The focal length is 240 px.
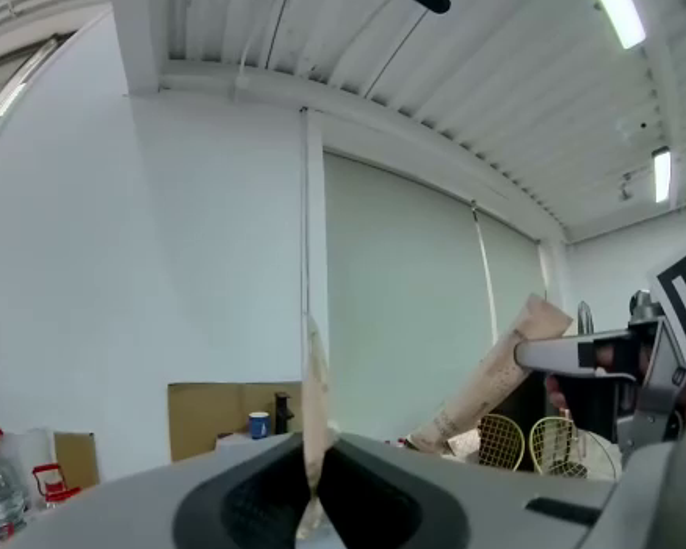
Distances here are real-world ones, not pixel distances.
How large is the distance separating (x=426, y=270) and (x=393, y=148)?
98.9cm

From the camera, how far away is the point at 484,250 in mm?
2250

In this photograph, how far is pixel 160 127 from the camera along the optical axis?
1018mm

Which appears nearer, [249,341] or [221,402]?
[221,402]

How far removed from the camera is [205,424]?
0.71 m

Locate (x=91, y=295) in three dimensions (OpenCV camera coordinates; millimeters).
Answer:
(-1043, 36, 669)

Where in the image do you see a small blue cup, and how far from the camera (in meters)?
(259, 424), 0.701 meters

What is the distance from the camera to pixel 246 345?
3.001ft

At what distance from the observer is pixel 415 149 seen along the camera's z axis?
74.19 inches

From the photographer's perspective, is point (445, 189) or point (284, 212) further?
point (445, 189)

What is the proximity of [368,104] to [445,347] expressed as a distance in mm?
1885

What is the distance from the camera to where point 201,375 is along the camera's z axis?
0.79 metres

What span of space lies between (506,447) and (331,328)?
1.13m

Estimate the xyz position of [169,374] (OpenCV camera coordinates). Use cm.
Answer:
(-69.4, 38.0, 73.6)

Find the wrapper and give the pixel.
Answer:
(312, 383)

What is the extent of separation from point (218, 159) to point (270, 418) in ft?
4.25

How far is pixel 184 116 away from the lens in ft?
3.60

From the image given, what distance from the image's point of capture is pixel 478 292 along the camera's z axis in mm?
2007

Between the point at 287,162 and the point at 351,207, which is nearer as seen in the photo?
the point at 287,162
